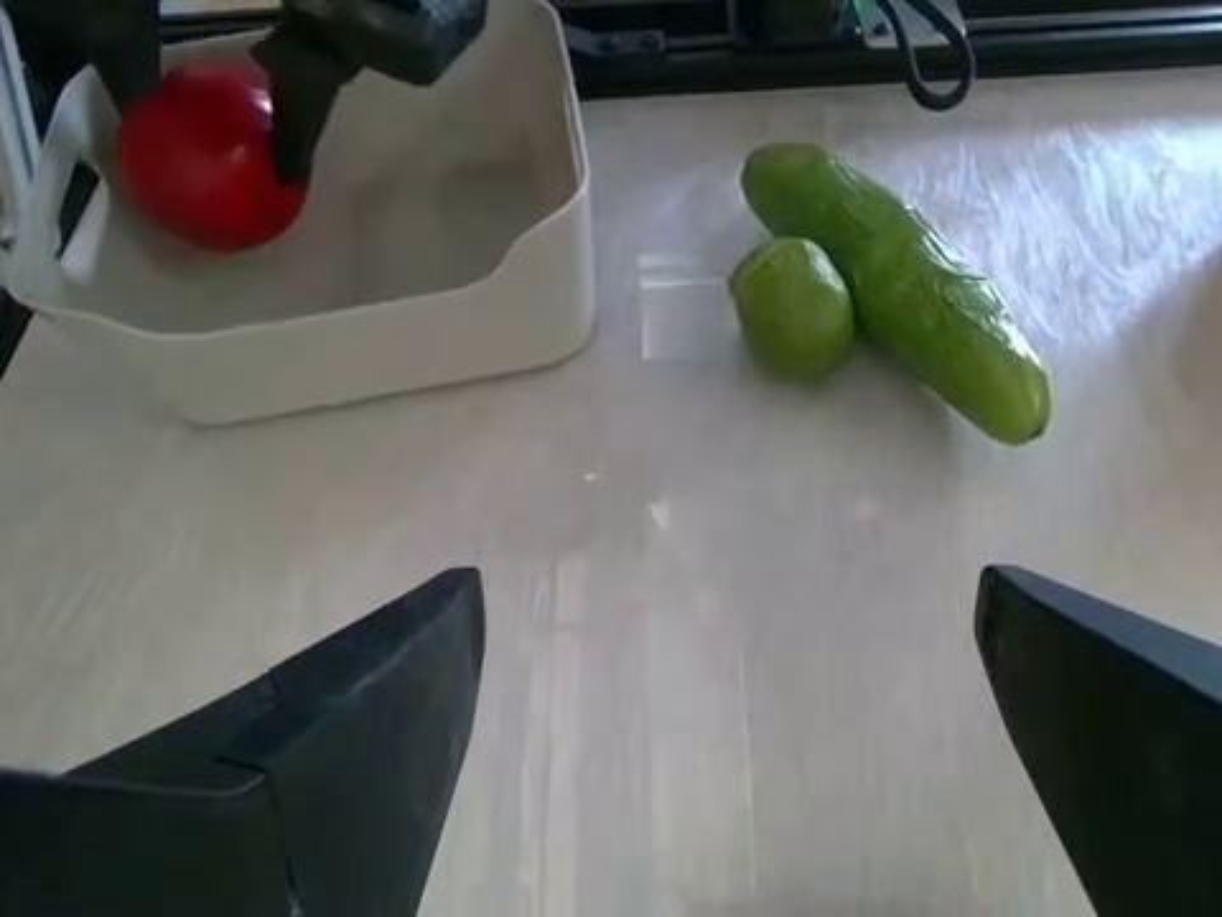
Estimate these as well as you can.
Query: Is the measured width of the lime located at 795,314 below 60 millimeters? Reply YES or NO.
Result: YES
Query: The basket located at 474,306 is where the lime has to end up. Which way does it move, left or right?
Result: Left
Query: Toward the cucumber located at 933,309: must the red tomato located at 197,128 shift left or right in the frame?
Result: Right
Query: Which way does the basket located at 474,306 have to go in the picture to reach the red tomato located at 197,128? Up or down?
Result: Up
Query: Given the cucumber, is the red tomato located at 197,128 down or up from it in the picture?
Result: Up
